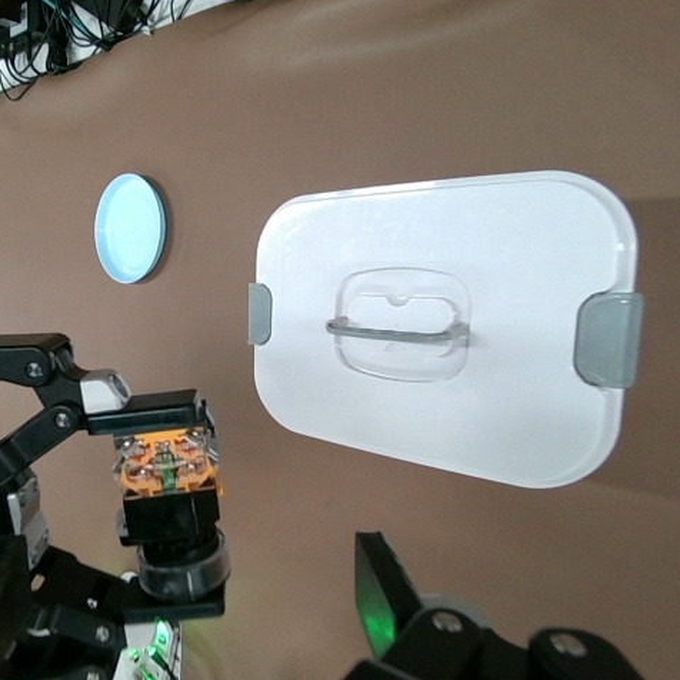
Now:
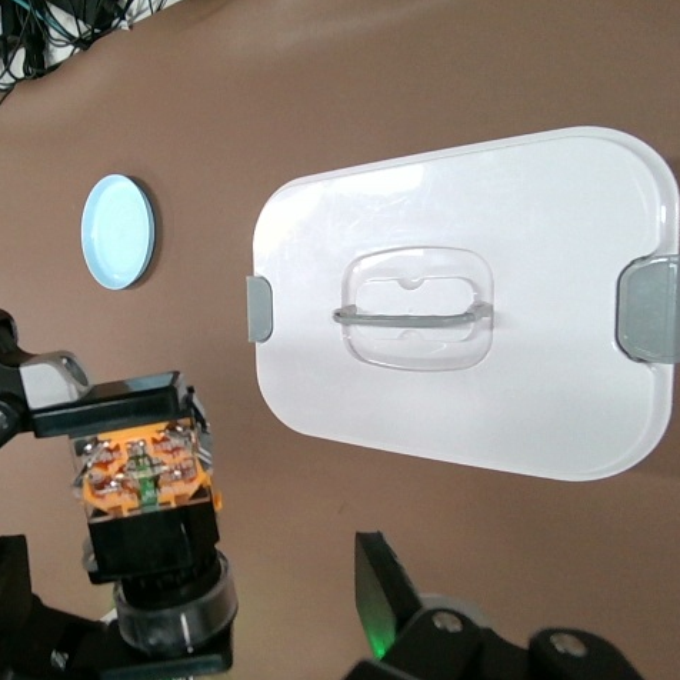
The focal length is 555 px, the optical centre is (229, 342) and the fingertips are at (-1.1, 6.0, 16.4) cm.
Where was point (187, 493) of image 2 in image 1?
[198, 482]
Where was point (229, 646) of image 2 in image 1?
[222, 598]
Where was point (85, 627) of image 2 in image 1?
[111, 581]
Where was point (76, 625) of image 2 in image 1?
[104, 578]
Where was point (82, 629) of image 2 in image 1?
[109, 582]
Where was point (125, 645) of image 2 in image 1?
[143, 593]
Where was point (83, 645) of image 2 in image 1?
[110, 592]
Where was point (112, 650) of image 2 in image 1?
[133, 596]
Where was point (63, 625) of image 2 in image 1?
[94, 578]
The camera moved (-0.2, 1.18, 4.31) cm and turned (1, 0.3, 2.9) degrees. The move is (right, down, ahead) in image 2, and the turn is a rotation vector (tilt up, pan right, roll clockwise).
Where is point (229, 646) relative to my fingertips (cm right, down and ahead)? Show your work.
Match in image 1: (222, 598)
Lens distortion: small
Corrected for the turn = (222, 598) rotated by (-1, -0.3, -2.9) degrees = (232, 610)
Shift in y = 610 - 646 = -36 px
Pixels from centre = 610 - 342 = 268 px
Depth = (focal length × move down - pixels from centre × move ahead) / shift = (555 × 1.18 - 268 × 4.31) / (-36) = (654.9 - 1155.08) / (-36) = -500.18 / (-36) = 13.9 cm
Right of the camera = (x - centre x) × depth / focal length = (229 - 229) × 13.9 / 555 = 0.0 cm
Down from the camera = (y - centre y) × depth / focal length = (646 - 342) × 13.9 / 555 = 7.6 cm
Offset = (right, down, depth) - fingertips = (0.0, 7.6, 13.9) - (-1.1, 6.0, 16.4) = (1.1, 1.6, -2.5) cm
Between the fingers? maybe
